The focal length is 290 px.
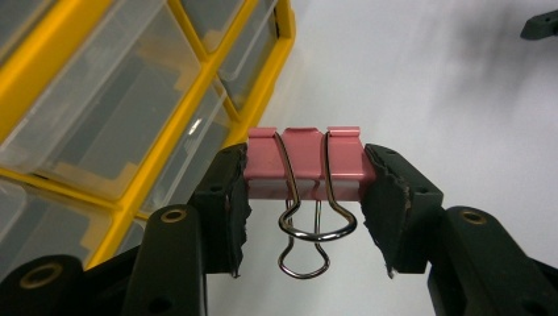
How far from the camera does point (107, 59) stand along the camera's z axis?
130mm

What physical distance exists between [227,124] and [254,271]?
0.481 ft

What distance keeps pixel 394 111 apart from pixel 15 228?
320mm

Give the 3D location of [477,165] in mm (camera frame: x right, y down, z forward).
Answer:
(197, 7, 282)

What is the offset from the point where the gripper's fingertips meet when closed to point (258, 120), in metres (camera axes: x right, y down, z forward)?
(-0.032, -0.050, 0.210)

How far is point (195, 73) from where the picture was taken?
8.17 inches

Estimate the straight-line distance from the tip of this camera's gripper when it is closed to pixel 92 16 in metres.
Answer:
0.11

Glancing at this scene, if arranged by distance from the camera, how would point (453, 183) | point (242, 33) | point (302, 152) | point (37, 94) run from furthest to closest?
point (453, 183), point (242, 33), point (37, 94), point (302, 152)

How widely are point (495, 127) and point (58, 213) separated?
1.226 feet

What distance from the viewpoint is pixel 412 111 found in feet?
1.02

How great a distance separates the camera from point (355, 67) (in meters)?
0.34

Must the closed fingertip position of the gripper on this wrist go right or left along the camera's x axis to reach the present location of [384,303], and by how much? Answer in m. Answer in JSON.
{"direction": "right", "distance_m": 0.084}

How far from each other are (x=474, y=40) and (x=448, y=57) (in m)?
0.04

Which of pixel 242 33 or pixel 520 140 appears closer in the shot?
pixel 242 33

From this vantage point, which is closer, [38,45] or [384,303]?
[38,45]

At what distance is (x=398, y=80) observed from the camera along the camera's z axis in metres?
0.33

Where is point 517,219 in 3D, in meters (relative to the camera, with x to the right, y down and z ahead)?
(0.220, 0.056, 0.260)

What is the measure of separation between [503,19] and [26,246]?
0.49m

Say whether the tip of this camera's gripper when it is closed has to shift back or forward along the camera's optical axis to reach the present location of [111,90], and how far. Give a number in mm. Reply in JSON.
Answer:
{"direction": "forward", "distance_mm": 35}

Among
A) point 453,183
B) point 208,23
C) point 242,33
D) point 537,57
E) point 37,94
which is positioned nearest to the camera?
point 37,94

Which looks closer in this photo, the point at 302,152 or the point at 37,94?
the point at 302,152

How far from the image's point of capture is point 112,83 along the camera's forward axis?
0.15 m

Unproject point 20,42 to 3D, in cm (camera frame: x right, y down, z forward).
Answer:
(-9.8, -4.4, 10.8)

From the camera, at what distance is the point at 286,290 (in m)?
0.26

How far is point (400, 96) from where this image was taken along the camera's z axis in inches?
12.57

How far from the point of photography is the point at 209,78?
220 mm

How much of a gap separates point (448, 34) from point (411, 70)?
6.9 cm
